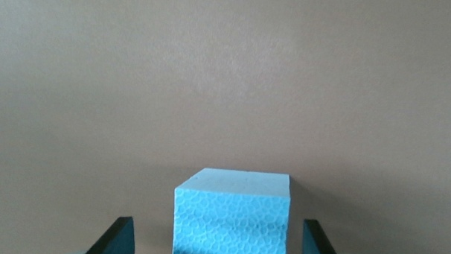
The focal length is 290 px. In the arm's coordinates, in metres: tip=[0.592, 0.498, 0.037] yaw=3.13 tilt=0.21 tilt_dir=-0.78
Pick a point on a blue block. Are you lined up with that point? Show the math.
Blue block: pixel (231, 235)
Going straight down, the gripper lands at: (221, 225)
Error right in the picture: about 0.010 m
Error up in the picture: about 0.002 m
Picture right, in the arm's axes = (cos(yaw), sin(yaw)) = (cos(3.13), sin(3.13)) = (-1.000, 0.012)
Picture up, in the arm's axes = (-sin(yaw), cos(yaw)) = (-0.012, -1.000)
Move = error right * picture right + error up * picture up = 0.010 * (-1.000, 0.012) + 0.002 * (-0.012, -1.000) = (-0.010, -0.002) m
Goal = tip + move = (0.592, 0.498) + (-0.010, -0.002) = (0.582, 0.496) m
Distance to move = sqrt((-0.010)^2 + (-0.002)^2) = 0.010 m
Lined up (within 0.02 m)? 0.010 < 0.02, so yes
